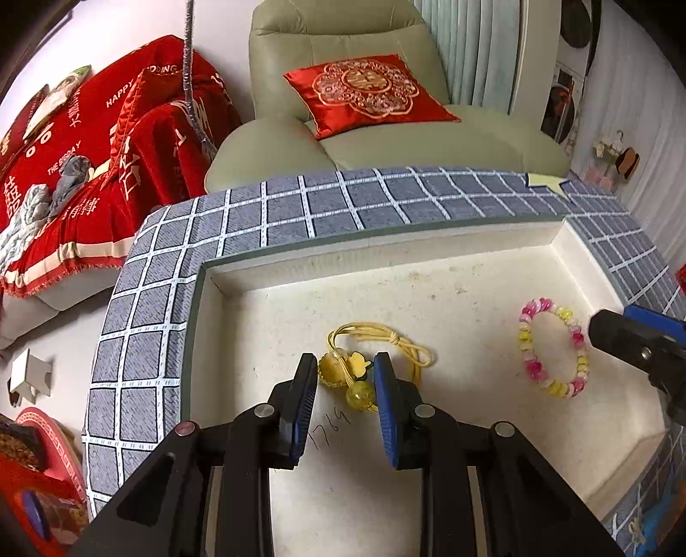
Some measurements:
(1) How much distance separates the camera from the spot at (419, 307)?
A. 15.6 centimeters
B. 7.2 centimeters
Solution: A
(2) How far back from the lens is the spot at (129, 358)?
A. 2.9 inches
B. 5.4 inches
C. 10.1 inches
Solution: B
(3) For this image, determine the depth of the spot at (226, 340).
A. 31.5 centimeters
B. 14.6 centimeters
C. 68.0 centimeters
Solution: B
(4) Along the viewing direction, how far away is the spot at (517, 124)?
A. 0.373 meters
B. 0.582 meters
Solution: B
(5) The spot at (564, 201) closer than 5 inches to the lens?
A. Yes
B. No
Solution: B
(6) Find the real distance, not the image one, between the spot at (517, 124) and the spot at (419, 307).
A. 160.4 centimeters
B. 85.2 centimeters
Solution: B
